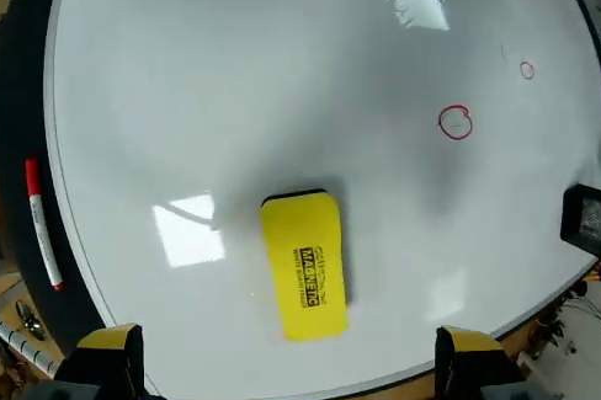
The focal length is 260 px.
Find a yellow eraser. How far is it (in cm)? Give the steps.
Position in the image: (301, 222)
Endpoints: (272, 270), (341, 262)
Size in pixels = sqrt((341 - 272)^2 + (270 - 262)^2) = 69 px
True size: about 4.7 cm
Depth = focal length * true size / size in pixels = 260 * 4.7 / 69 = 17.7 cm
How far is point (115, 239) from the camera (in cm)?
18.6
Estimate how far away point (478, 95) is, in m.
0.17
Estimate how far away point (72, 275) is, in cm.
19.7
